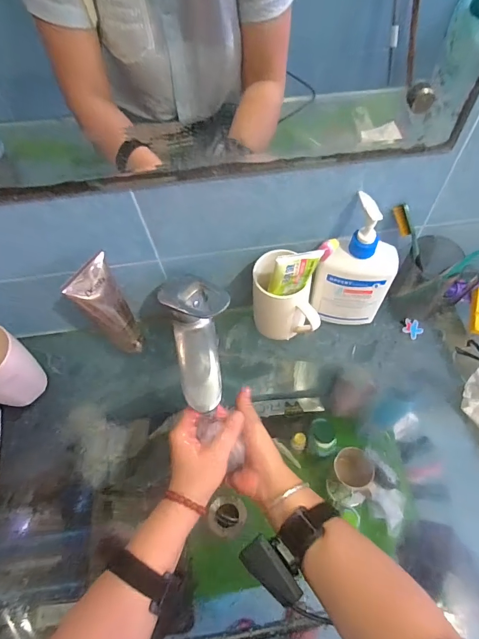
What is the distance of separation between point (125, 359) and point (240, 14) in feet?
2.012

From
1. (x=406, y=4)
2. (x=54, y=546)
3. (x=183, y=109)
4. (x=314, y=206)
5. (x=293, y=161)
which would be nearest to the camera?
(x=293, y=161)

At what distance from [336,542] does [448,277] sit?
349 mm

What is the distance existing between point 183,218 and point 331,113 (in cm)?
59.9

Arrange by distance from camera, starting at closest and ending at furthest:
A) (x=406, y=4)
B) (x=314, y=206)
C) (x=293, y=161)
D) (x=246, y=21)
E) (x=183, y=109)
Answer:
(x=293, y=161) < (x=314, y=206) < (x=246, y=21) < (x=183, y=109) < (x=406, y=4)

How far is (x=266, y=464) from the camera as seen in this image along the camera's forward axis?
0.425 m

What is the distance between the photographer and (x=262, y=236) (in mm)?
447

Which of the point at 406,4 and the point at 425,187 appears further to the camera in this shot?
the point at 406,4

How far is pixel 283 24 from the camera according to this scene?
69.6 centimetres

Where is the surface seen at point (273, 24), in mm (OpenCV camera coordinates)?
(63, -513, 692)

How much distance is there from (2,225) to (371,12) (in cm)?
178.7

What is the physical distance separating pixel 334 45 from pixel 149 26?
4.268ft

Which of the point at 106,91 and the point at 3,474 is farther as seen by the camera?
the point at 106,91

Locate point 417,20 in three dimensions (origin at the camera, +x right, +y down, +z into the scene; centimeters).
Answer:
(72.6, -119.8, 155.3)

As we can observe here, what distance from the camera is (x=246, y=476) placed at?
440 mm

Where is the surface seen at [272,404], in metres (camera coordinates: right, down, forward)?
(0.078, 0.198, 0.839)

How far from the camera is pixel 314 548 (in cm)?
35.6

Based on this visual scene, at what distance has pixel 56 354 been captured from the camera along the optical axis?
0.541 metres

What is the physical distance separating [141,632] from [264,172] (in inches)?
17.41

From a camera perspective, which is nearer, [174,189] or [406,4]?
[174,189]

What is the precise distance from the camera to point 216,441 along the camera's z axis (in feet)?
1.355

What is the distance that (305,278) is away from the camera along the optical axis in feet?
1.363

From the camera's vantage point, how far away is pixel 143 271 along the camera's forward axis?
0.500 metres
